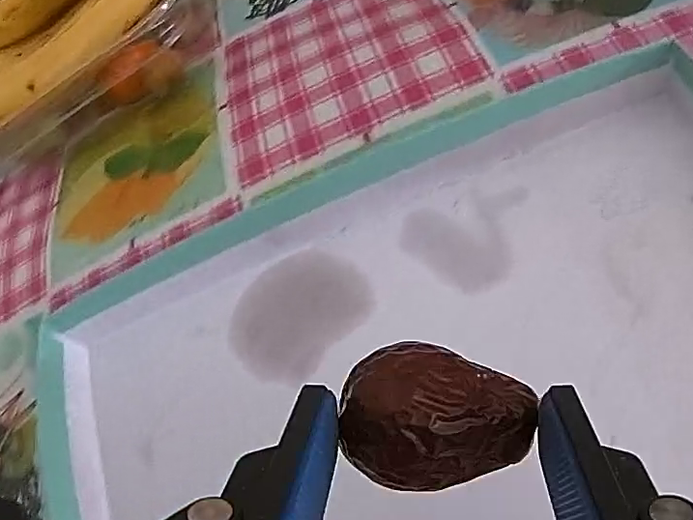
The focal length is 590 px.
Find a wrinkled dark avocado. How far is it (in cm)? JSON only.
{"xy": [438, 432], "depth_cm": 11.0}
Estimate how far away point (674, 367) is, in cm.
18.6
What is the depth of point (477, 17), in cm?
27.3
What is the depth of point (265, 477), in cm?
8.4
